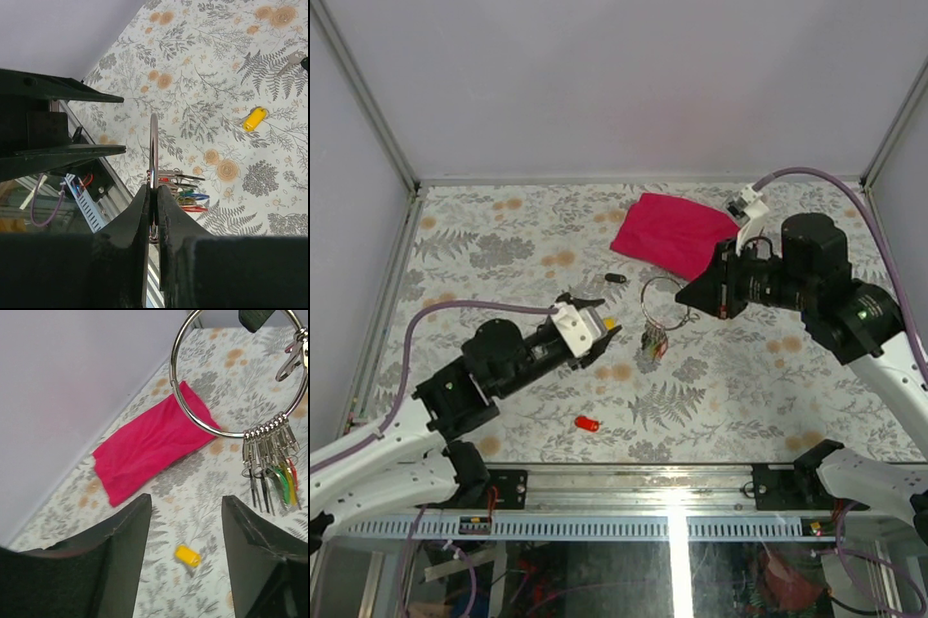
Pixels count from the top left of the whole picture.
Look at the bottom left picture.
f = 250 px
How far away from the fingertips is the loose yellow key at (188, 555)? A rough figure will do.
around 30cm
